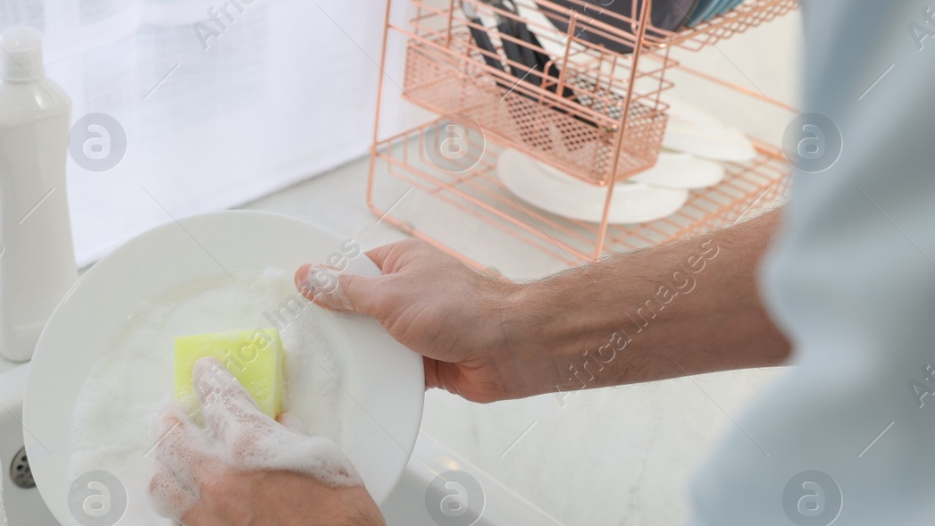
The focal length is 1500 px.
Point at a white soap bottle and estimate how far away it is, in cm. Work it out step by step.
Pixel: (29, 195)
Edges: (26, 360), (29, 29)
Span in pixels = √((29 − 26)² + (360 − 29)²) = 331 px
Actual span ≈ 24.0 cm
Distance = focal length × actual span ÷ span in pixels = 1500 × 24.0 ÷ 331 = 108.8 cm
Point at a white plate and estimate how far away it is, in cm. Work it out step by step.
Pixel: (164, 280)
Edges: (30, 463), (379, 271)
Span in pixels = √((379 − 30)² + (463 − 271)²) = 398 px
Actual span ≈ 25.0 cm
Distance = focal length × actual span ÷ span in pixels = 1500 × 25.0 ÷ 398 = 94.2 cm
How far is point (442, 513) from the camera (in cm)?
105.8
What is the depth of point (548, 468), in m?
1.12
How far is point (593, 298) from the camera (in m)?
0.96
